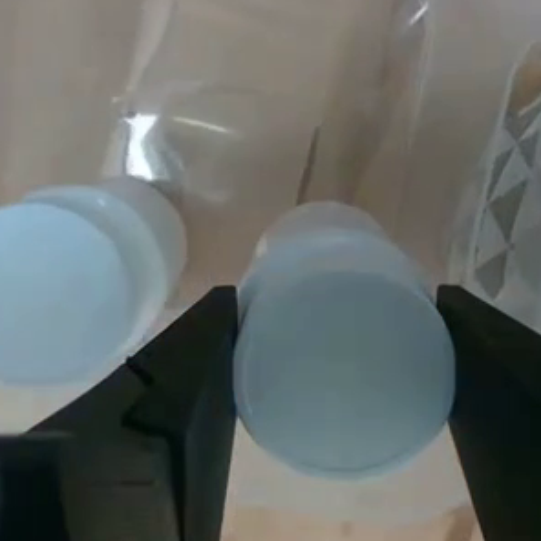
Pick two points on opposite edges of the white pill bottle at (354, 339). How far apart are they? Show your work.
Actual size: about 3.2 cm
Edges: (240, 334), (452, 345)
Apparent size = sqrt((452 - 240)^2 + (345 - 334)^2) = 212 px
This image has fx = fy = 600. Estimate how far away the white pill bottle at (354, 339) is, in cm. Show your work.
Depth = focal length * actual size / apparent size = 600 * 3.2 / 212 = 9.1 cm
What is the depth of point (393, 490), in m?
0.200
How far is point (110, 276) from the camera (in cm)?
11.4
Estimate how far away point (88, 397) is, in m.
0.067
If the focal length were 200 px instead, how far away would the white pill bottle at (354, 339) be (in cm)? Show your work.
Depth = focal length * actual size / apparent size = 200 * 3.2 / 212 = 3.0 cm
